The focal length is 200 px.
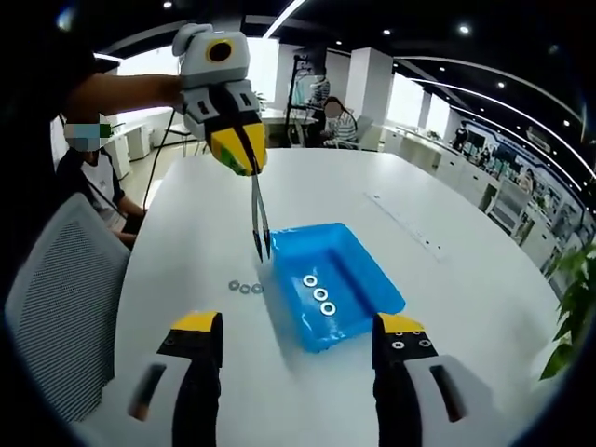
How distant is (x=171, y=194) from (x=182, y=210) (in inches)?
4.32

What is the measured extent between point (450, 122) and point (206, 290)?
7122 mm

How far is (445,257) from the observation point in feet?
1.114

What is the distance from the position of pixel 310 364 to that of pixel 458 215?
2.200ft

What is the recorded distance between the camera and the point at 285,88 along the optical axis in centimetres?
349.8

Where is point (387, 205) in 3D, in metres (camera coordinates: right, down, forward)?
(0.239, -0.060, 0.491)

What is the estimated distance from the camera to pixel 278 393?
14.7cm

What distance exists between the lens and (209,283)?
250 millimetres

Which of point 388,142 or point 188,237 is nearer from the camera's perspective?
point 188,237

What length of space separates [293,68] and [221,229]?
6.451ft

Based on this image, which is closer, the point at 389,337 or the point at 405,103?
the point at 389,337

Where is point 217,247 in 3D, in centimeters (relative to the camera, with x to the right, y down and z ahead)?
(-13.7, 3.3, 31.1)

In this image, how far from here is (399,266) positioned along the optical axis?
312mm

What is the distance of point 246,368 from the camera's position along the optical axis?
16.6cm

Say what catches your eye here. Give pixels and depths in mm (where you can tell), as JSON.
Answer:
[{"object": "container", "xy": [372, 278], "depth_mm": 243}, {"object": "tweezers", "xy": [255, 207]}]

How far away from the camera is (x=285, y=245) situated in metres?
0.289

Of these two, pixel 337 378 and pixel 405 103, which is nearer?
pixel 337 378

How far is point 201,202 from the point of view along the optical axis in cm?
41.5
